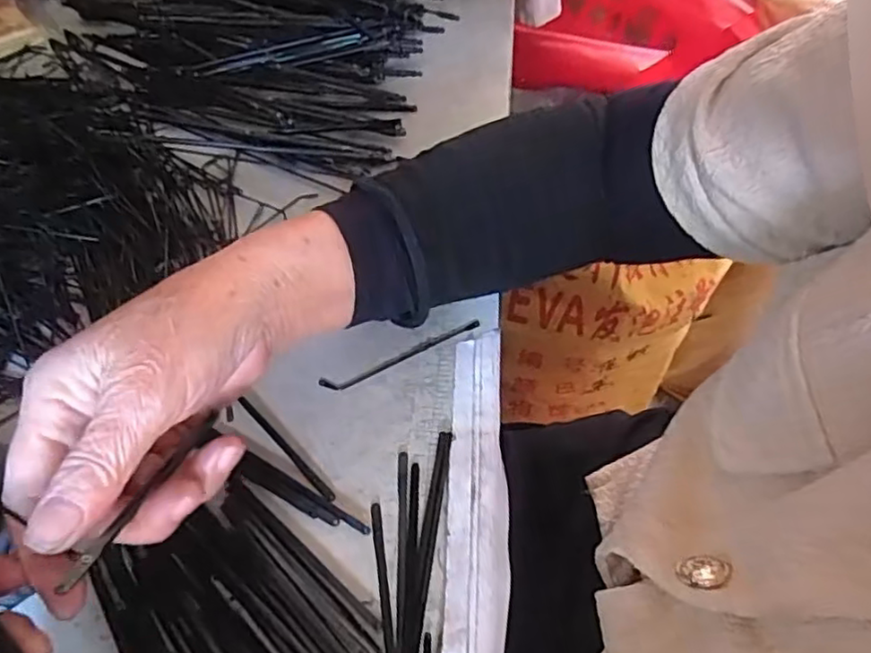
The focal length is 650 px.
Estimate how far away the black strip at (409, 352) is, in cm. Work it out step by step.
Edges: (320, 388), (479, 327)
True span: about 8.6 cm
Span in the image = sqrt((479 - 320)^2 + (388 - 327)^2) = 170 px
Depth = focal length * true span / span in the image = 650 * 8.6 / 170 = 32.9 cm
